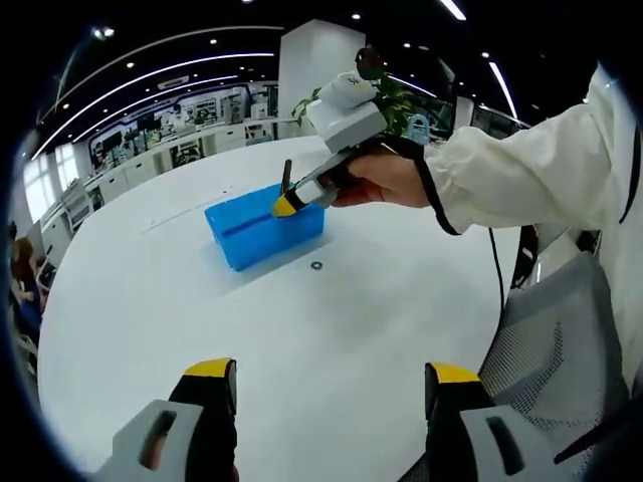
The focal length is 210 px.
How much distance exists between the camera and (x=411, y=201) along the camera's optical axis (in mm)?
211

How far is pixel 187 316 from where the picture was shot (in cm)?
20.4

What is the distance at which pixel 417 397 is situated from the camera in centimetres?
15.5

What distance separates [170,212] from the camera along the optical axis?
389mm

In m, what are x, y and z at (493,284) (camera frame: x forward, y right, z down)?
(0.265, 0.259, 0.045)

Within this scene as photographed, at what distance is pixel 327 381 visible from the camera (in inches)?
6.68

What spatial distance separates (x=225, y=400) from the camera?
0.067 metres

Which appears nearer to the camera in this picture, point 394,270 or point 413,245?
point 394,270

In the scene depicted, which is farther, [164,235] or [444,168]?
[164,235]

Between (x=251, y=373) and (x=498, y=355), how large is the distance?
28.0 cm

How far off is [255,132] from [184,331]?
3.467 meters

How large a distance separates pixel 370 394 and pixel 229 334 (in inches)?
6.03

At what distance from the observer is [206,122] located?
116.94 inches

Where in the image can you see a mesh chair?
(563, 342)

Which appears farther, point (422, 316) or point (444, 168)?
point (422, 316)

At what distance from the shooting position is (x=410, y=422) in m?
0.136

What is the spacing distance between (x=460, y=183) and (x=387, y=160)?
0.075m

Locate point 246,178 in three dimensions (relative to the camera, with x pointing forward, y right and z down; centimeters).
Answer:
(52.3, -23.5, -21.7)
